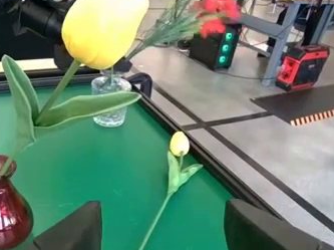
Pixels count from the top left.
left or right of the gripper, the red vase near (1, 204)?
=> left
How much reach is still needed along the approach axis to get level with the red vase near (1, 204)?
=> 21.0 cm
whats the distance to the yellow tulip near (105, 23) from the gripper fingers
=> 10.0 cm
